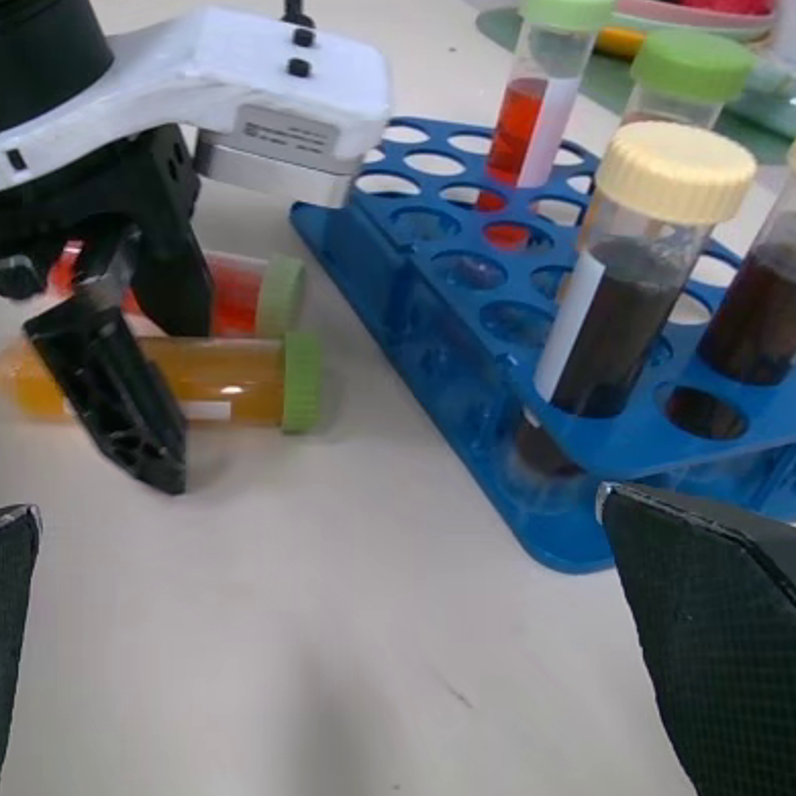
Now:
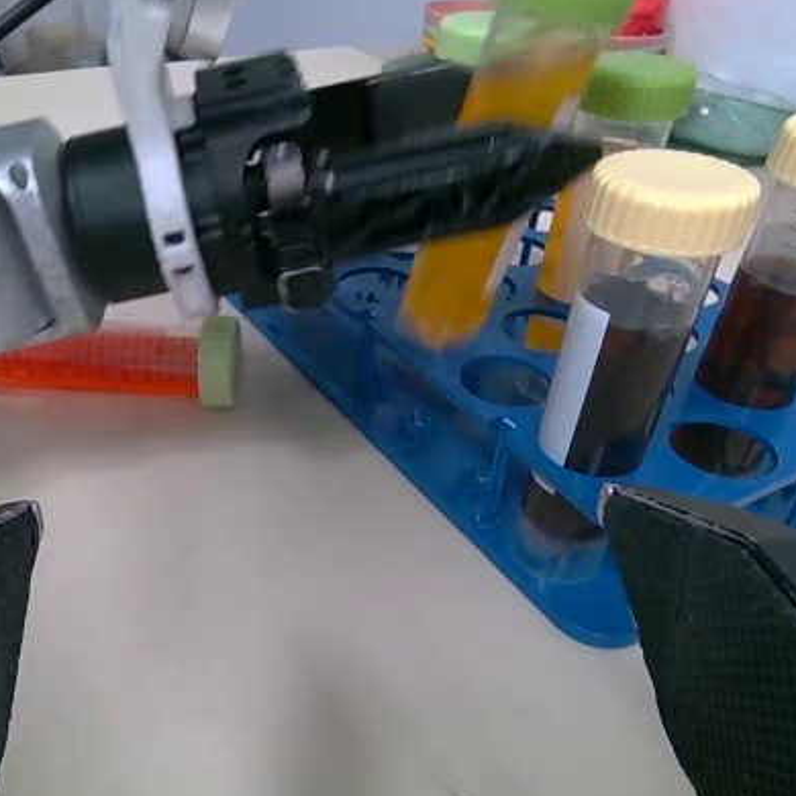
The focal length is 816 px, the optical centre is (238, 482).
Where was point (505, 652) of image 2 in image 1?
[478, 562]
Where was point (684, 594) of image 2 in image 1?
on the gripper
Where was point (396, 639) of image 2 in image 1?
[385, 539]
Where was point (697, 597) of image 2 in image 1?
on the gripper
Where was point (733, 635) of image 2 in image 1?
on the gripper
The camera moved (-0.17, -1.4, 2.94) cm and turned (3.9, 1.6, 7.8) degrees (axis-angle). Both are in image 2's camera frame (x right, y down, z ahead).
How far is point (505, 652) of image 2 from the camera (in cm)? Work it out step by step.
In image 1: (478, 562)
Lens distortion: small
Without the rotation = (478, 562) rotated by (-3.9, -1.6, -7.8) degrees = (468, 586)
Disparity in y = 586 − 652 = -66 px
Pixels from centre = 586 − 482 = 104 px
Depth = (focal length × move down − pixels from centre × move ahead) ÷ disparity = (816 × (-1.4) − 104 × 2.94) ÷ (-66) = (-1142.4 − 305.76) ÷ (-66) = -1448.16 ÷ (-66) = 21.9 cm
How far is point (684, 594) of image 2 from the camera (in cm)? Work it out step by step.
In image 1: it moves with the camera, so can't triangulate
Estimated depth ≈ 8.3 cm
